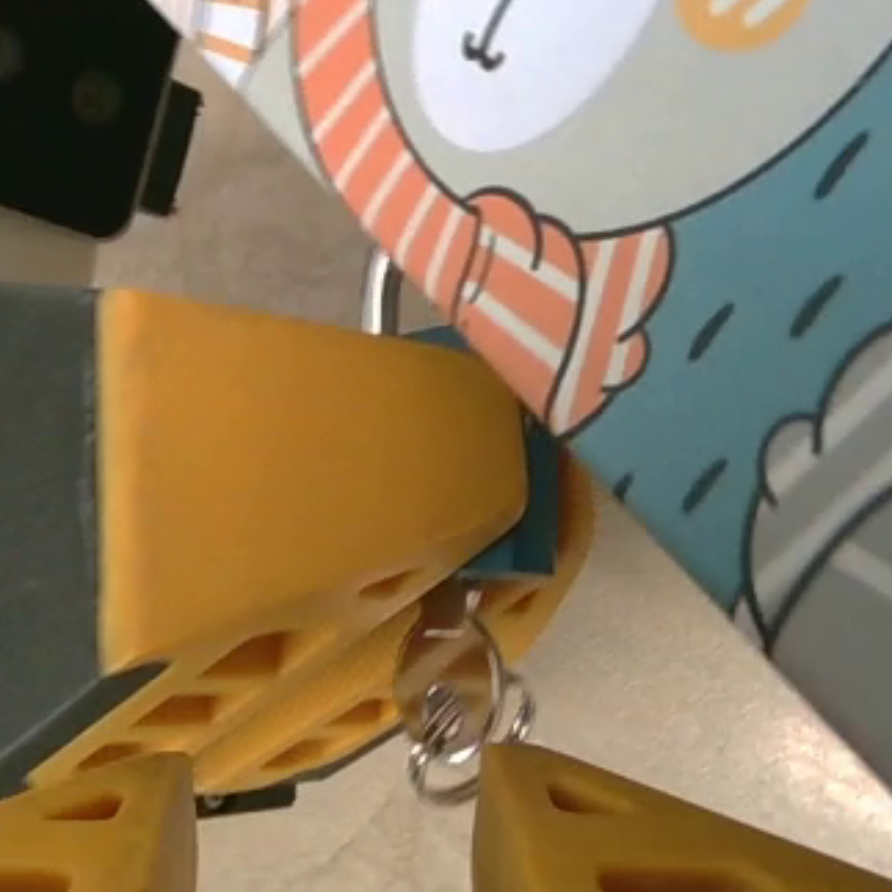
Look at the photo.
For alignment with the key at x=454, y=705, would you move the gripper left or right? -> Right.
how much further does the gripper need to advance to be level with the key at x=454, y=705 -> 16mm.
